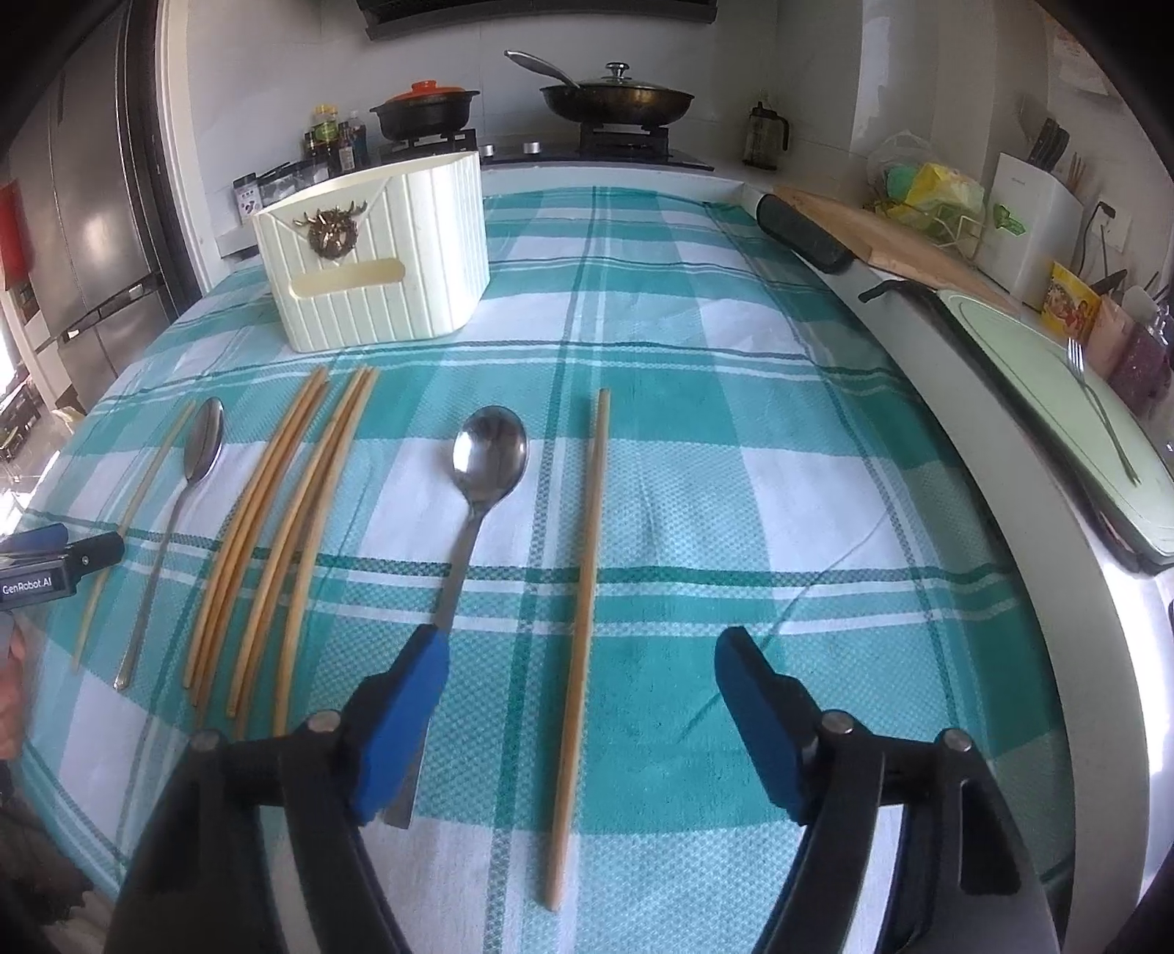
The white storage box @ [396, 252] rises 0.121 m from the work surface.
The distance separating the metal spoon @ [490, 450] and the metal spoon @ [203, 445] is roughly 0.201 m.
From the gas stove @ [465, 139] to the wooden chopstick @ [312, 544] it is 1.049 m.
